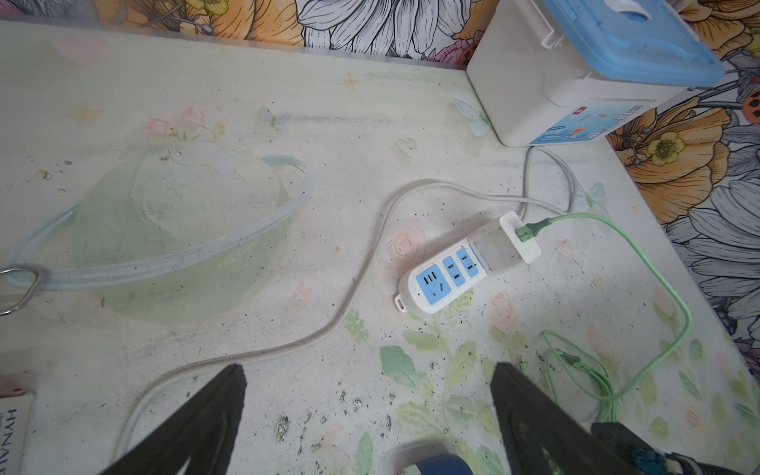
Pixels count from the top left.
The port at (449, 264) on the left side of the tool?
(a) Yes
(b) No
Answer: b
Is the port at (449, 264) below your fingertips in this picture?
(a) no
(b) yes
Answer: a
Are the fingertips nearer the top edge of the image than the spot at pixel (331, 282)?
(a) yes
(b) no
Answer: b
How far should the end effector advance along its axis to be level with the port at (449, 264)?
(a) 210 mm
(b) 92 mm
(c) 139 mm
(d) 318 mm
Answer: a
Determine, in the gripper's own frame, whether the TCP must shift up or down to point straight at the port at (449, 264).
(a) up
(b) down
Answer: b
